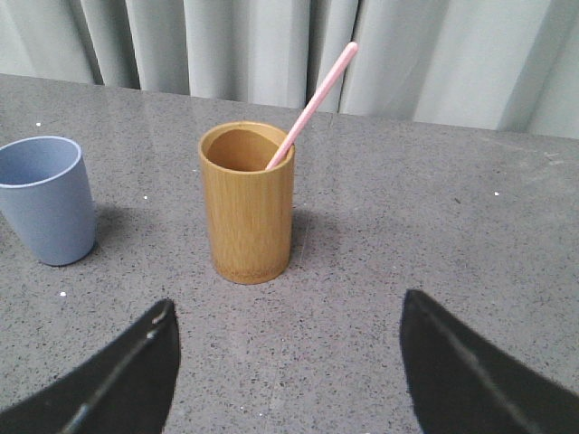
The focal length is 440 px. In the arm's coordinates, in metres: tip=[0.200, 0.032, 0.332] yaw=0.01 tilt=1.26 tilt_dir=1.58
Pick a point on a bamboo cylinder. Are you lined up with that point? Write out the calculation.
Bamboo cylinder: at (248, 198)
Going straight down, the gripper lands: below the picture
Error right in the picture ~ -0.036 m
Error up in the picture ~ 0.203 m
Picture right, in the arm's axes = (cos(yaw), sin(yaw)) = (cos(0.01), sin(0.01)) = (1.000, 0.010)
Picture up, in the arm's axes = (-sin(yaw), cos(yaw)) = (-0.010, 1.000)
Move = error right * picture right + error up * picture up = -0.036 * (1.000, 0.010) + 0.203 * (-0.010, 1.000) = (-0.038, 0.203) m
Target = tip + move = (0.200, 0.032) + (-0.038, 0.203) = (0.162, 0.235) m
Distance to move = sqrt((-0.038)**2 + 0.203**2) = 0.207 m
Lined up (within 0.02 m)? 0.207 >= 0.02, so no
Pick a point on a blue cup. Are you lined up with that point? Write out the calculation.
Blue cup: at (47, 205)
Going straight down, the gripper lands: below the picture
Error right in the picture ~ -0.203 m
Error up in the picture ~ 0.218 m
Picture right, in the arm's axes = (cos(yaw), sin(yaw)) = (cos(0.01), sin(0.01)) = (1.000, 0.010)
Picture up, in the arm's axes = (-sin(yaw), cos(yaw)) = (-0.010, 1.000)
Move = error right * picture right + error up * picture up = -0.203 * (1.000, 0.010) + 0.218 * (-0.010, 1.000) = (-0.205, 0.216) m
Target = tip + move = (0.200, 0.032) + (-0.205, 0.216) = (-0.005, 0.248) m
Distance to move = sqrt((-0.205)**2 + 0.216**2) = 0.298 m
Lined up (within 0.02 m)? 0.298 >= 0.02, so no
